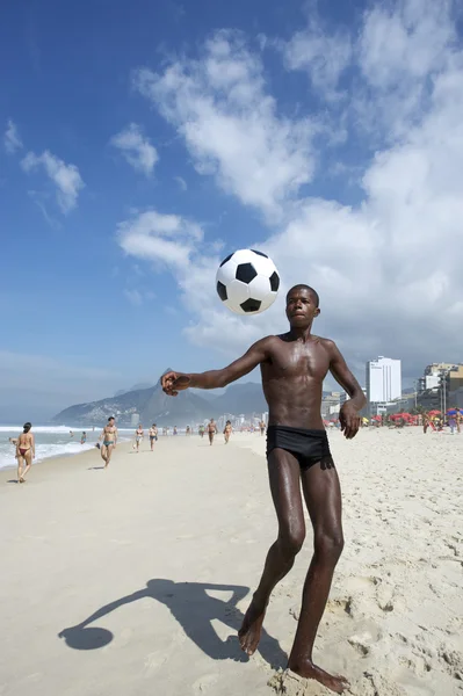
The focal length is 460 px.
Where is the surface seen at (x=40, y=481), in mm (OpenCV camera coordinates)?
(-6273, 4391, 14945)

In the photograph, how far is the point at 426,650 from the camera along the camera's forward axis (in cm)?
296

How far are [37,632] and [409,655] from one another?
2.65 metres

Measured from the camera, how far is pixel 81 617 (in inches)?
145

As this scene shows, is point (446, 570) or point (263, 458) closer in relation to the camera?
point (446, 570)

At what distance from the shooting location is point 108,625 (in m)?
3.51

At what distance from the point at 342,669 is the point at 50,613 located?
95.4 inches

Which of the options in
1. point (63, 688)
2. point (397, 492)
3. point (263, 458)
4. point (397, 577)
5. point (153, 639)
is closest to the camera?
point (63, 688)

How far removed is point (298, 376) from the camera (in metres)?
3.27

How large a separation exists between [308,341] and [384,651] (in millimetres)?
2113

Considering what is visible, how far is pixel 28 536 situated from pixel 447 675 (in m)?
5.71

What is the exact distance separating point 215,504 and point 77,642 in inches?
219

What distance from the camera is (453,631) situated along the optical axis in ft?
10.5

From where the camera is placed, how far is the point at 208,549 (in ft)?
18.0

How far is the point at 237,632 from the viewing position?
11.0 ft

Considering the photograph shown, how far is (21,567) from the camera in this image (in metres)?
5.02

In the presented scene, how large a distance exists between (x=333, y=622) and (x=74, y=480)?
42.1ft

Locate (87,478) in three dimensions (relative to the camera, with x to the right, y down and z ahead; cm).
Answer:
(-483, 438, 1532)

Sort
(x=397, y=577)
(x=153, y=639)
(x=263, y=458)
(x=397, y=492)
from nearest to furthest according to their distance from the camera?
(x=153, y=639) → (x=397, y=577) → (x=397, y=492) → (x=263, y=458)

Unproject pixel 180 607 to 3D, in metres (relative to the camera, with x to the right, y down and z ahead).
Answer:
(-0.43, 2.17, 3.81)

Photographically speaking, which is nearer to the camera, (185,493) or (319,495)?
(319,495)

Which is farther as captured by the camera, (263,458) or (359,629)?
(263,458)

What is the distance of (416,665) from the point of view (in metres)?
2.80
